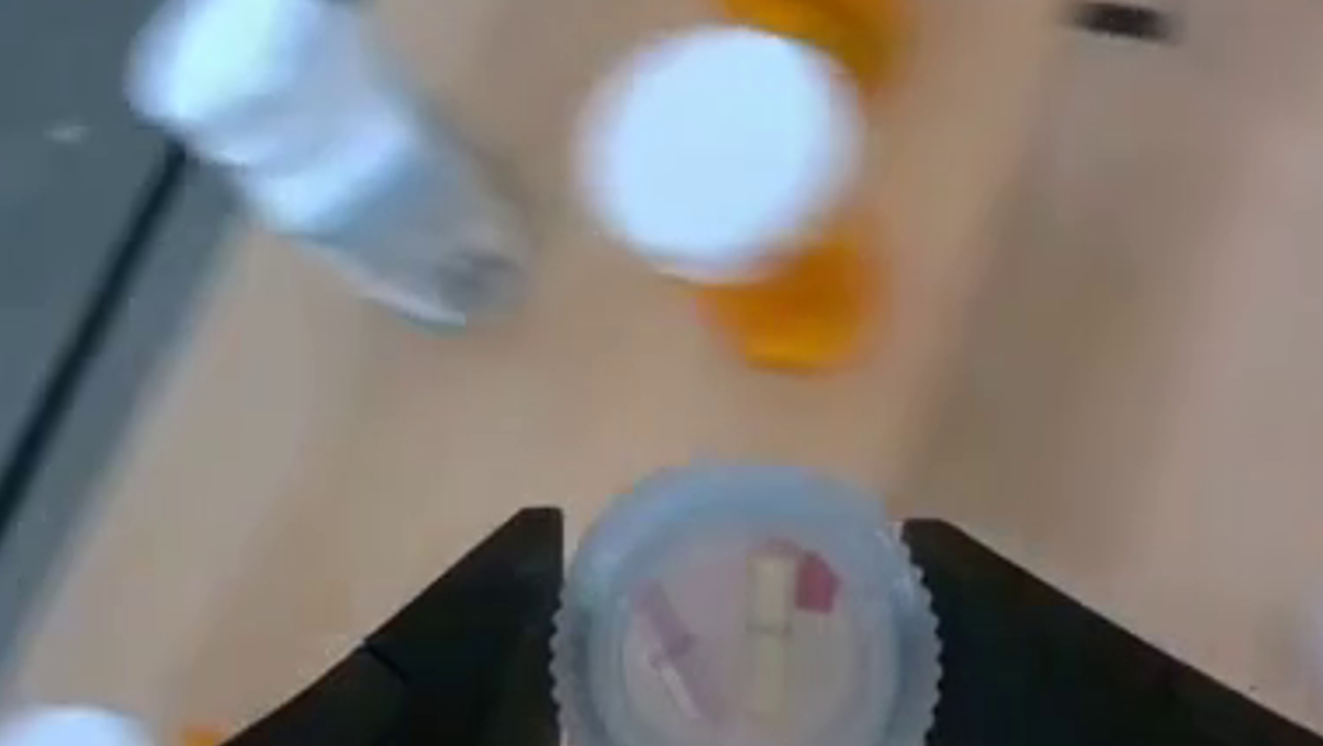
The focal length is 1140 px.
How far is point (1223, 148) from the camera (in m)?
0.389
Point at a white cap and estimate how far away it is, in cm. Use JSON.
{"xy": [722, 110], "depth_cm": 19.8}
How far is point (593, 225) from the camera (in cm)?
28.1
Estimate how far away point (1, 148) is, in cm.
153.5
